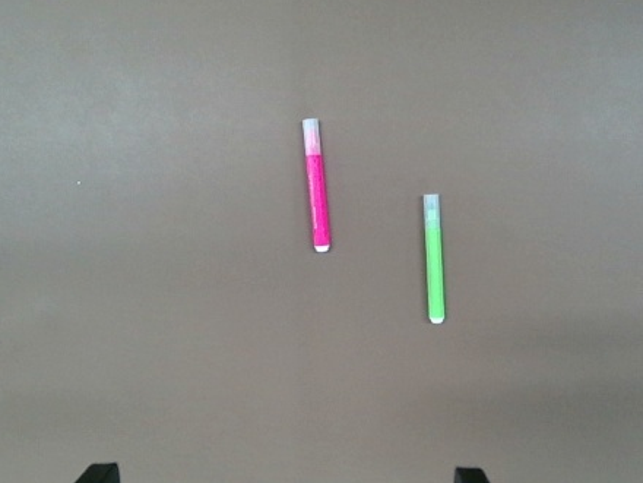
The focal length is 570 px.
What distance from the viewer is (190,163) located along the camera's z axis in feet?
1.930

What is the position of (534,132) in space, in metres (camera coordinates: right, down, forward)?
(0.213, -0.108, 0.568)

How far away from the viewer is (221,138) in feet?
1.918

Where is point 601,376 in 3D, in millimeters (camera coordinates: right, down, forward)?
(297, 143, 584)

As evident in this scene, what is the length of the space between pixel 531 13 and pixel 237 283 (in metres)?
0.397

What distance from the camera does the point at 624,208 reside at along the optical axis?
0.569 m

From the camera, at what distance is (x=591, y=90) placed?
562 mm

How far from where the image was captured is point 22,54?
588 millimetres

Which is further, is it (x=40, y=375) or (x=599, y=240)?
(x=40, y=375)

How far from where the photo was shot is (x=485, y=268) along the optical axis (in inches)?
22.89

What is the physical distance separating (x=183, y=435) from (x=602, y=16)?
61.0 centimetres

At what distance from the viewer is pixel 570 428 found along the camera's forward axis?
0.590 m

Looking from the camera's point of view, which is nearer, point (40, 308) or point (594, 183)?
point (594, 183)

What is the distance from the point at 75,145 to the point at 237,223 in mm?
185

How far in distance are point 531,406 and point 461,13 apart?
1.340 ft

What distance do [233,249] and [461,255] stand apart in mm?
236

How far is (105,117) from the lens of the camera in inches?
23.18

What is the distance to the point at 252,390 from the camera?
60.5cm

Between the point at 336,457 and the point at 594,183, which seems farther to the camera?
the point at 336,457

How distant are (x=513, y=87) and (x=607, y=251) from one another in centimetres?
19.2

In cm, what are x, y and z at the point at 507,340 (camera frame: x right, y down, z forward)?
(19.6, 10.4, 58.6)
